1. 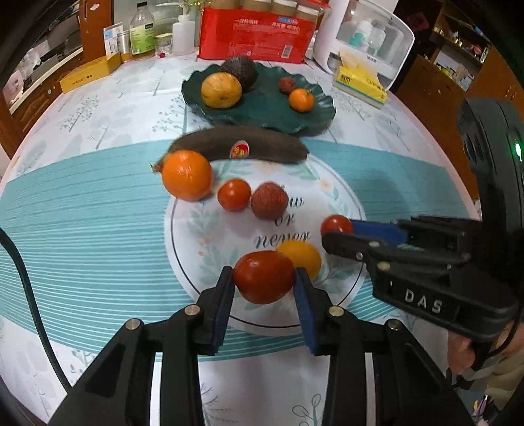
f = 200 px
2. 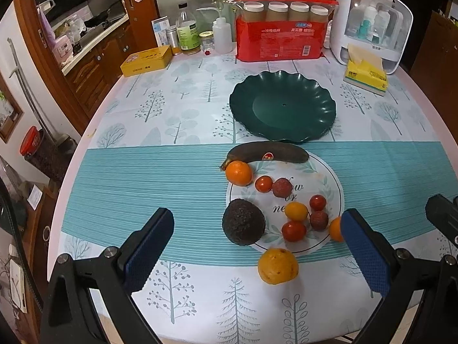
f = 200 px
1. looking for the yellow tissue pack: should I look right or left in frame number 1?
right
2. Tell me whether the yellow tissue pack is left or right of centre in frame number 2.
right
